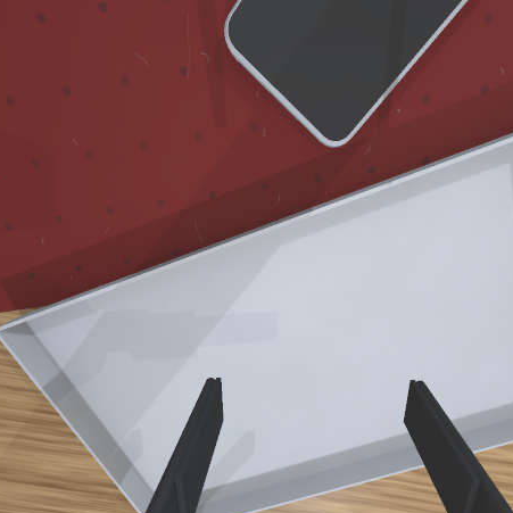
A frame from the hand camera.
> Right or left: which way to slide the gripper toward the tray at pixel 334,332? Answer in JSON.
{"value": "right"}
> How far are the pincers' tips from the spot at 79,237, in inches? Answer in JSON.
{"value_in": 6}
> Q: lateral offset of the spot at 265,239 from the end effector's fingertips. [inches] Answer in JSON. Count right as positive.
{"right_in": -1}
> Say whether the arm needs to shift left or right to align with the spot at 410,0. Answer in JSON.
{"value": "right"}
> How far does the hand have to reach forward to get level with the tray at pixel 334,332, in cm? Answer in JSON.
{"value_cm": 7}
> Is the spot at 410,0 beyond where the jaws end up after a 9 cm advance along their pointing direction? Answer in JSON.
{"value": false}
